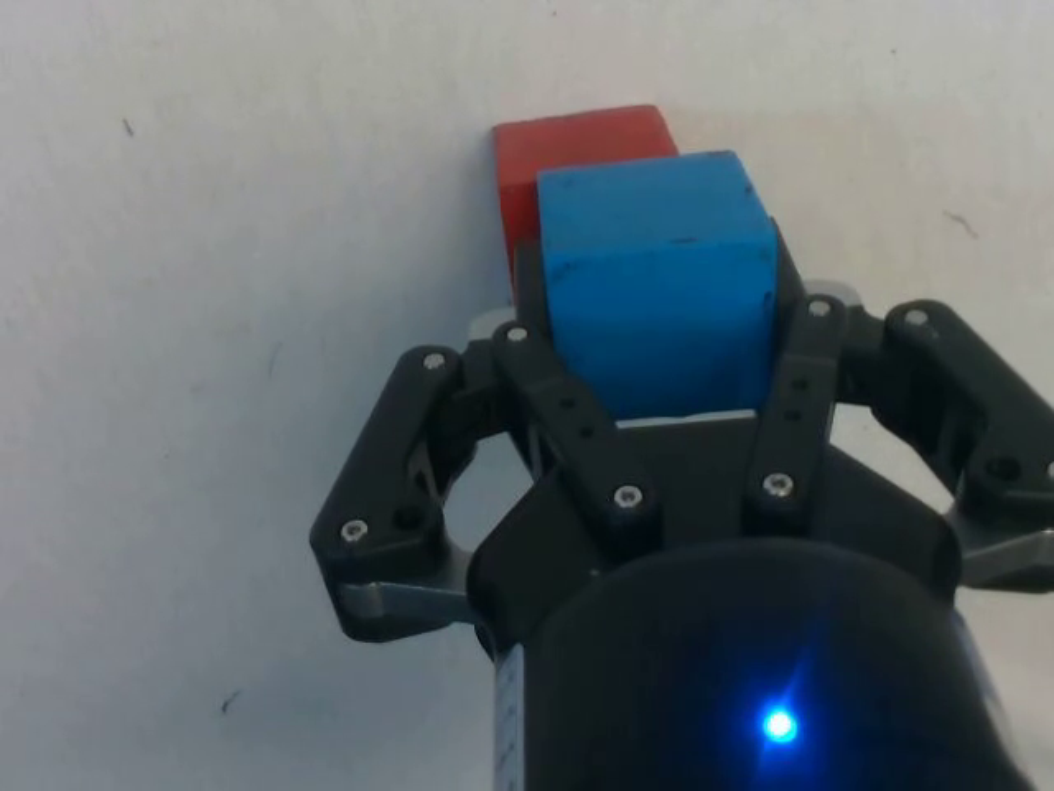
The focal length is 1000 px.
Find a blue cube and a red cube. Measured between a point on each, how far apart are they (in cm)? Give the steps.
Blue cube: at (659, 282), depth ~ 19.2 cm
Red cube: at (575, 144), depth ~ 27.2 cm
Offset in the image plane ~ 4.9 cm
Depth offset = 27.2 - 19.2 = 8.0 cm
Total distance = sqrt(offset in the image plane**2 + depth offset**2) = sqrt(4.9**2 + 8.0**2) = 9.4 cm
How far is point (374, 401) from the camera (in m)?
0.348
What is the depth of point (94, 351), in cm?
33.2
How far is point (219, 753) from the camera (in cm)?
44.8
